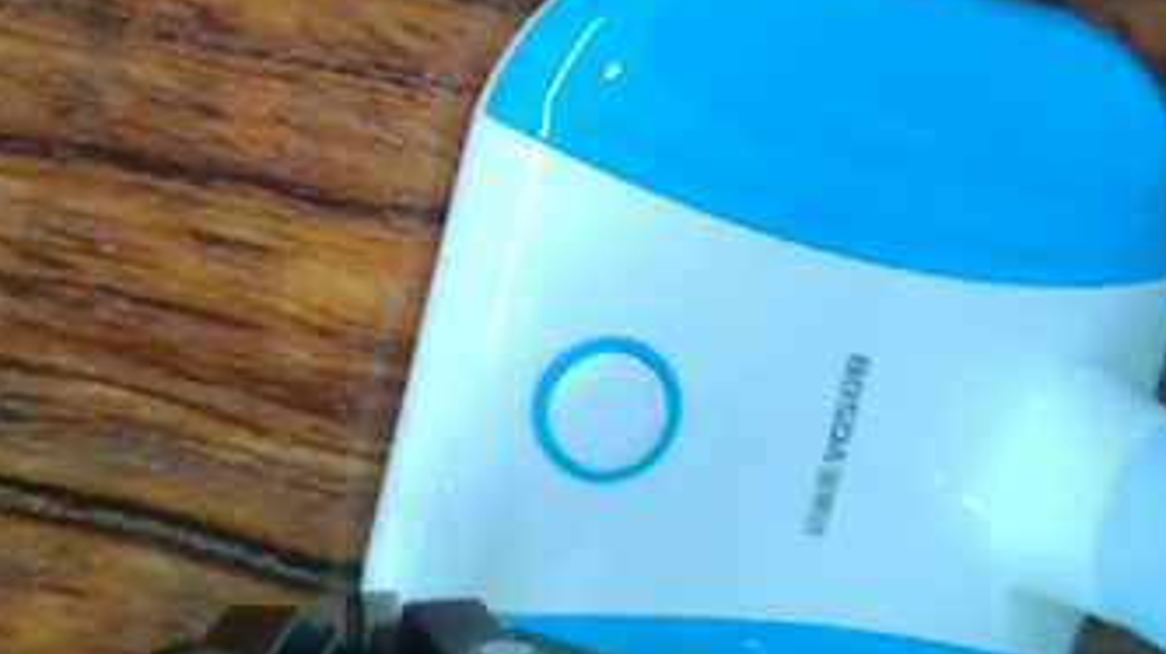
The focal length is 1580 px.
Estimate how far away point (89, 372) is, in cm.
27.7
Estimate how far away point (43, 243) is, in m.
0.271
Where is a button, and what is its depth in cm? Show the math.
Location: (604, 403)
Opposite edges: (533, 410), (677, 410)
Size in the image = 677 − 533 = 144 px
Actual size ≈ 2.5 cm
Distance = focal length × actual size ÷ size in the image = 1580 × 2.5 ÷ 144 = 27.4 cm
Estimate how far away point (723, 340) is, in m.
0.276
